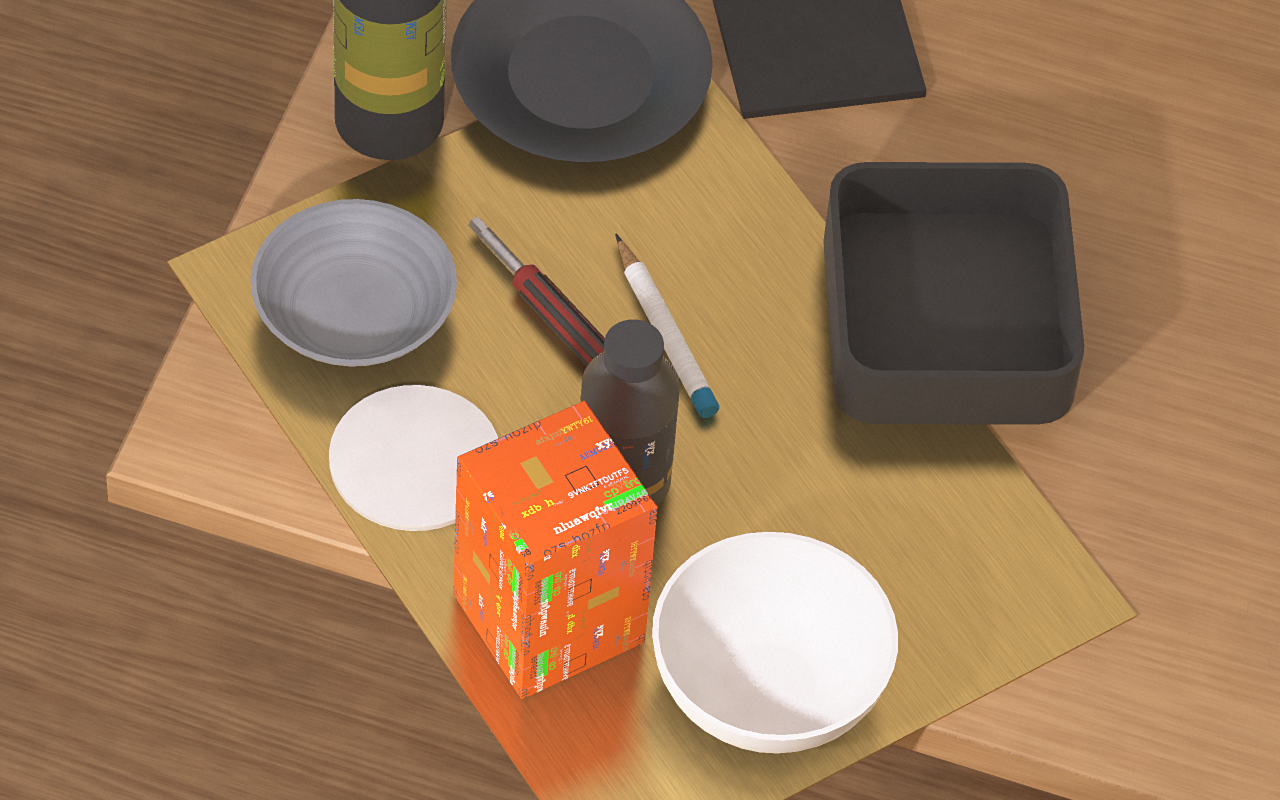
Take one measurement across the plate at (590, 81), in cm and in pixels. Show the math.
Physical size ≈ 14.0 cm
Opposite edges: (455, 81), (710, 81)
Size in the image = 710 - 455 = 255 px
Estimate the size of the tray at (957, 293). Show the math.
Physical size ≈ 13.2 cm
Opposite edges: (827, 293), (1078, 293)
Size in the image = 1078 - 827 = 251 px
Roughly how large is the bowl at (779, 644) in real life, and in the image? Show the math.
Physical size ≈ 12.0 cm
Opposite edges: (664, 587), (880, 694)
Size in the image = √((880 - 664)² + (694 - 587)²) = 241 px
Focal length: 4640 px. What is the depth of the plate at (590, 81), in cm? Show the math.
Depth = focal length · physical size / size in the image = 4640 · 14.0 / 255 = 254.7 cm
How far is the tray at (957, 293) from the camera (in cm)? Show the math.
Depth = focal length · physical size / size in the image = 4640 · 13.2 / 251 = 244.0 cm
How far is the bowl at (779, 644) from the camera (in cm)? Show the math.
Depth = focal length · physical size / size in the image = 4640 · 12.0 / 241 = 231.0 cm
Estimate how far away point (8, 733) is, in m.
3.023
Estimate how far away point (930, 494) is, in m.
2.418
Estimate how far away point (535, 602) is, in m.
2.264
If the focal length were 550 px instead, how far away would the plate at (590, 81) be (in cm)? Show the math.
Depth = focal length · physical size / size in the image = 550 · 14.0 / 255 = 30.2 cm
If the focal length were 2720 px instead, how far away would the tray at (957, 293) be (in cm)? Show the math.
Depth = focal length · physical size / size in the image = 2720 · 13.2 / 251 = 143.0 cm
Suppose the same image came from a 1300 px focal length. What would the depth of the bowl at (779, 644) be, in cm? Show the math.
Depth = focal length · physical size / size in the image = 1300 · 12.0 / 241 = 64.7 cm
